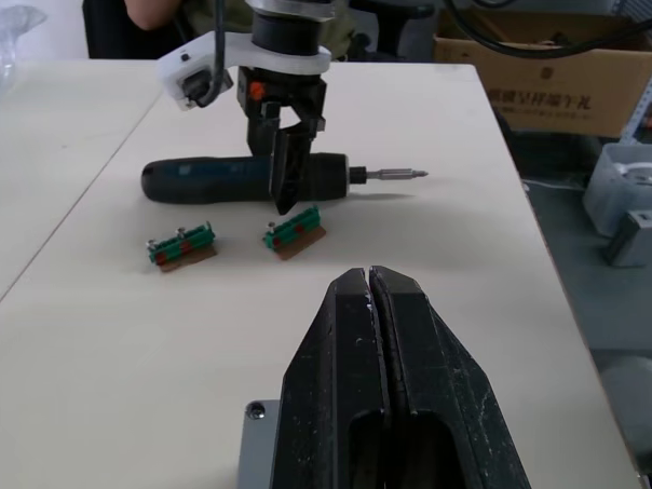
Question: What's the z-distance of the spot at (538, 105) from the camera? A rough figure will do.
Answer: 47 inches

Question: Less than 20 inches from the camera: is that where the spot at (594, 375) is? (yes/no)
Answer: Yes

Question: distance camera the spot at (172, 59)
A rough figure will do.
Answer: 11 inches

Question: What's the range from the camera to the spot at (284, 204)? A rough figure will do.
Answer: 13 inches

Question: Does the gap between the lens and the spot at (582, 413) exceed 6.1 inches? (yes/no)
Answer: Yes

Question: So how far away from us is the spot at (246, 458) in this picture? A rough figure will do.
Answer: 7 inches

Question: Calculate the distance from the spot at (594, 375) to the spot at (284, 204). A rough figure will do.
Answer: 9 inches

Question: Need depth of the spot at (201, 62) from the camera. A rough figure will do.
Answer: 11 inches

